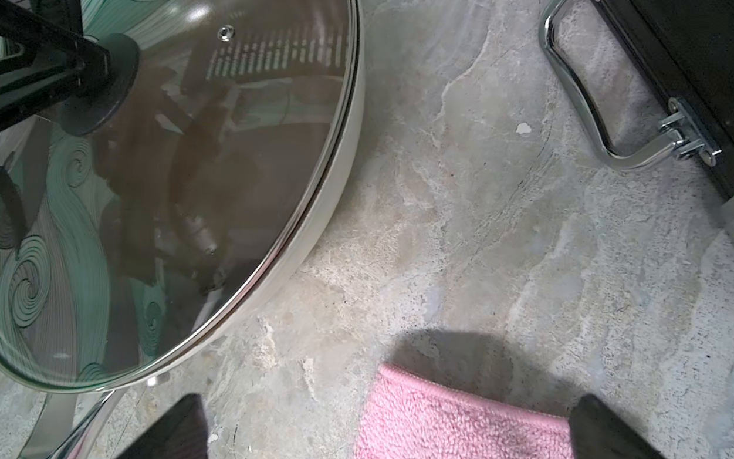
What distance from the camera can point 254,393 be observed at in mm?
269

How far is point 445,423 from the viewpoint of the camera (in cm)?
19.4

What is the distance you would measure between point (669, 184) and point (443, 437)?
167mm

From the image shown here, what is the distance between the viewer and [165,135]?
0.757 ft

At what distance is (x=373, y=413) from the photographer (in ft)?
0.71

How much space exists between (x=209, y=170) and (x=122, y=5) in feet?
0.55

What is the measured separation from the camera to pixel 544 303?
213 millimetres

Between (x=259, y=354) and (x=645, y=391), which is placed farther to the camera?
(x=259, y=354)

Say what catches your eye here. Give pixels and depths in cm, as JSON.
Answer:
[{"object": "cream pan", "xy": [346, 131], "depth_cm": 19.8}]

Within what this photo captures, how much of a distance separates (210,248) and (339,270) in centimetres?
8.6

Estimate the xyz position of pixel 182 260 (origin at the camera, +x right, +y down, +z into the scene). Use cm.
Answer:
(-9.7, 1.4, 21.5)

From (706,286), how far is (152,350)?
0.27 m

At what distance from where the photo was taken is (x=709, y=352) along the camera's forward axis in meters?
0.18

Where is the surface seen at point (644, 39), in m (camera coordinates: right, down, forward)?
(0.145, -0.092, 0.194)

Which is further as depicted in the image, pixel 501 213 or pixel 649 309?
pixel 501 213

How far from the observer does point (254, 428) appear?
0.862ft

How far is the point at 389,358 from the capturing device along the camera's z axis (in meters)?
0.24
